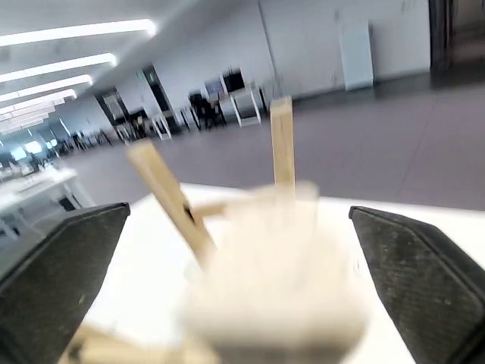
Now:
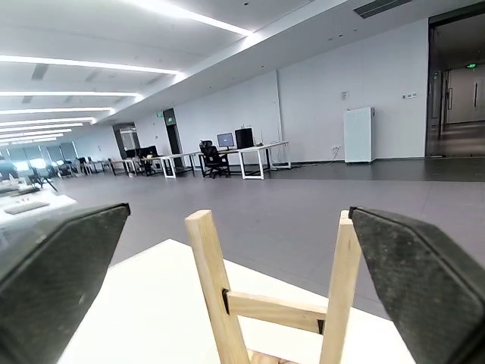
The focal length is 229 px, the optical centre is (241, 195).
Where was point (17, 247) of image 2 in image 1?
on the gripper
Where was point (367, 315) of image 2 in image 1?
hidden
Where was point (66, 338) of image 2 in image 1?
on the gripper
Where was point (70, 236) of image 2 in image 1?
on the gripper
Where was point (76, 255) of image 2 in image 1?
on the gripper
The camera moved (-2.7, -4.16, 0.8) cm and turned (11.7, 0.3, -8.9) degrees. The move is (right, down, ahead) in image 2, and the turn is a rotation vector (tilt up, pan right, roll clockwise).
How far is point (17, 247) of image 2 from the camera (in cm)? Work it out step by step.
Same point in image 1: it moves with the camera, so can't triangulate
Depth ≈ 5.5 cm
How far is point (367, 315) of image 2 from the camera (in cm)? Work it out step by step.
Same point in image 1: hidden, so can't triangulate
Depth ≈ 35.4 cm
